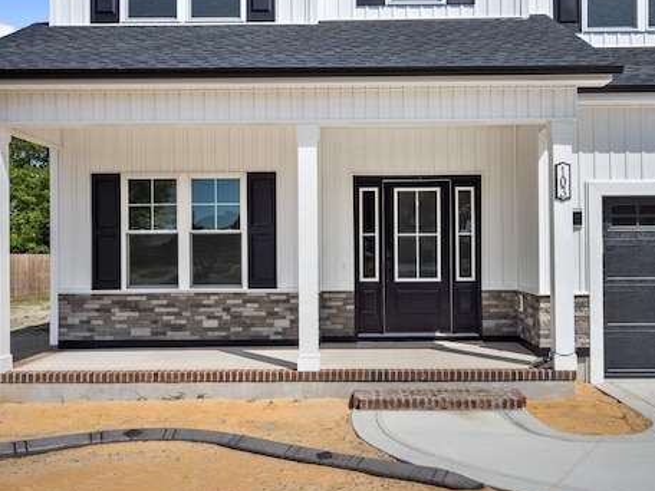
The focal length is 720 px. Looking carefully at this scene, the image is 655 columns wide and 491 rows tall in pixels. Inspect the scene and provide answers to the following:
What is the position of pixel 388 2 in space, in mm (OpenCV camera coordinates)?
(820, -3263, 9655)

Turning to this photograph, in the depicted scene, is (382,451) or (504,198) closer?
(382,451)

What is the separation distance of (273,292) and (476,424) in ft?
12.8

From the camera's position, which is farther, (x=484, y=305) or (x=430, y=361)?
(x=484, y=305)

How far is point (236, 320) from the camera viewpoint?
9.73 meters

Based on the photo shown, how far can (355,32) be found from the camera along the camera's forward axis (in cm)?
898

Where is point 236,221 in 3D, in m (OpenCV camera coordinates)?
(-1.23, -0.32, 9.75)

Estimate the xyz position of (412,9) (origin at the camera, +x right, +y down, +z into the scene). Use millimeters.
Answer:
(1145, -3159, 9623)

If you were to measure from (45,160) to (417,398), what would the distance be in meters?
38.2

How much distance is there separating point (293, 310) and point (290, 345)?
46 cm

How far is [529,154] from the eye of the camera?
9.11 metres

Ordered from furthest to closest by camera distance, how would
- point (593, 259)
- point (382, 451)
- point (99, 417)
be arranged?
point (593, 259)
point (99, 417)
point (382, 451)

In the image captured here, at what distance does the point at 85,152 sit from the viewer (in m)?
9.75

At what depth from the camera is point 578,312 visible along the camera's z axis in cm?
851

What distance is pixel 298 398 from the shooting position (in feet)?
25.0

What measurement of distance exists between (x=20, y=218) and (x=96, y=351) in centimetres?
2645

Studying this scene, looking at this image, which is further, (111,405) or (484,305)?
(484,305)

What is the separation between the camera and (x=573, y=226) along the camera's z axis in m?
7.84

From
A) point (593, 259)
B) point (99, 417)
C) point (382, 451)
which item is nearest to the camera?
point (382, 451)

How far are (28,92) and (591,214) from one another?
6427mm

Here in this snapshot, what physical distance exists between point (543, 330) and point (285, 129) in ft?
14.0

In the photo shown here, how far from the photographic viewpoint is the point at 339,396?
25.0 ft

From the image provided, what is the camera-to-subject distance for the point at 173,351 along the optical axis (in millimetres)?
9346
